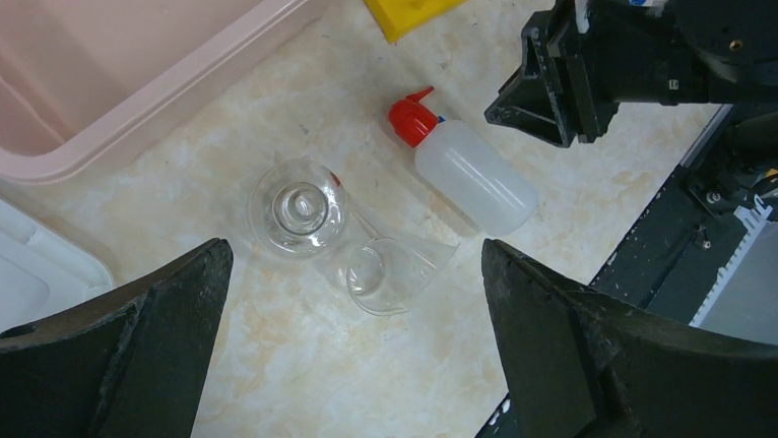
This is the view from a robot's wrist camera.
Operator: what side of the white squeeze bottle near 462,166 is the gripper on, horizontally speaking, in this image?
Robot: left
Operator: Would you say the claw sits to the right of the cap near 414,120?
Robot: no
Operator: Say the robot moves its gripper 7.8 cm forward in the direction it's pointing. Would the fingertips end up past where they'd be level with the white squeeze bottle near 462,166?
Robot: no
